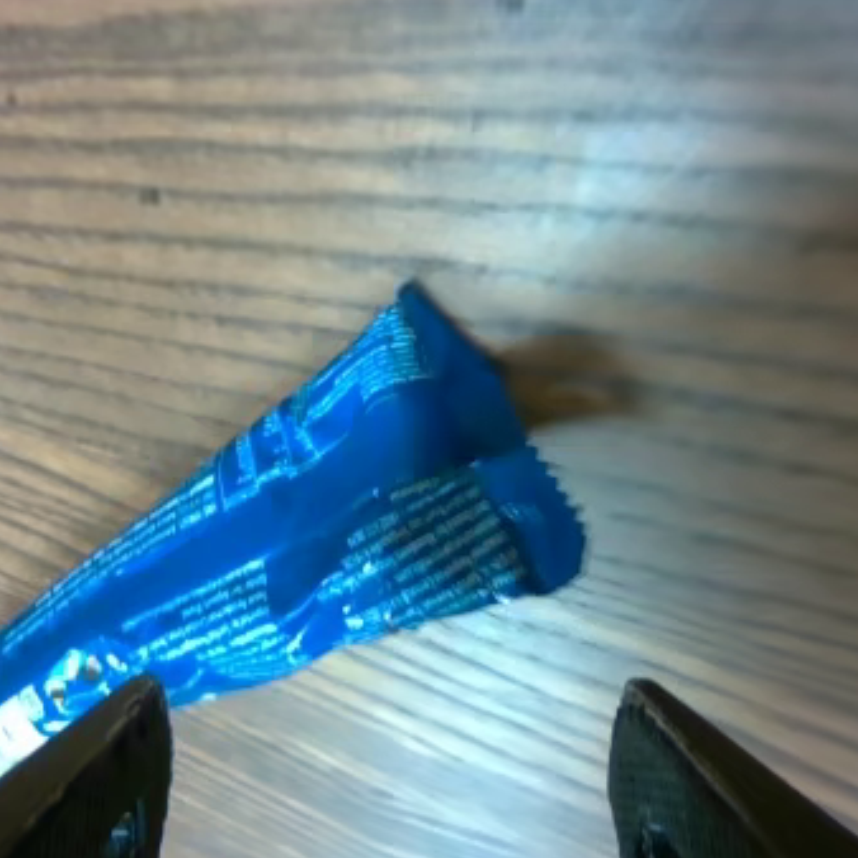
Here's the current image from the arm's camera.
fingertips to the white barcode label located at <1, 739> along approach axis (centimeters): 7.4
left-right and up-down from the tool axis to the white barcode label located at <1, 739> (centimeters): left by 9.2, down by 7.9
